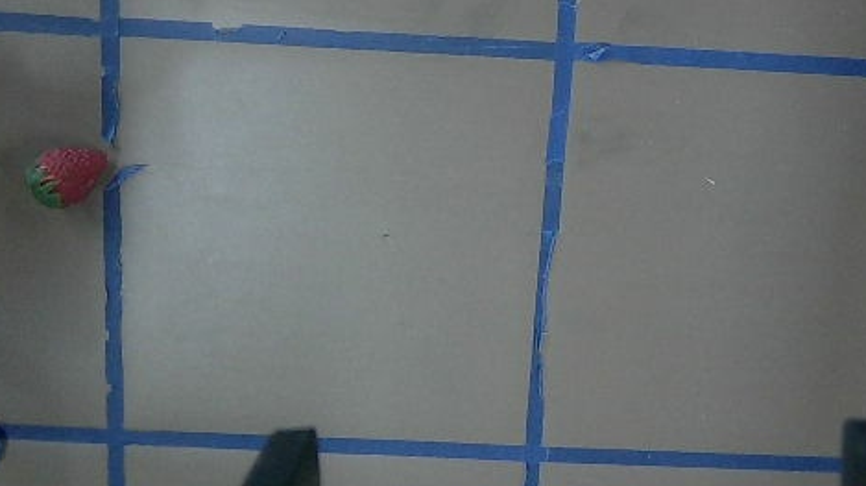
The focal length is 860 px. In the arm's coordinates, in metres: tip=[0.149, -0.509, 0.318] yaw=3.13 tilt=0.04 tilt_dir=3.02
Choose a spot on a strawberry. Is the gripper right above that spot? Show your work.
Strawberry: at (61, 174)
Going straight down, the gripper lands at: (518, 178)
Error right in the image ≈ -0.236 m
Error up in the image ≈ 0.012 m
Image right, in the arm's axes = (cos(yaw), sin(yaw)) = (cos(3.13), sin(3.13)) = (-1.000, 0.012)
Image up, in the arm's axes = (-sin(yaw), cos(yaw)) = (-0.012, -1.000)
Move = error right × image right + error up × image up = -0.236 × (-1.000, 0.012) + 0.012 × (-0.012, -1.000) = (0.236, -0.015) m
New position = tip + move = (0.149, -0.509) + (0.236, -0.015) = (0.385, -0.524) m
Distance to move = √(0.236² + (-0.015)²) = 0.236 m
Lined up (within 0.02 m)? 0.236 ≥ 0.02, so no
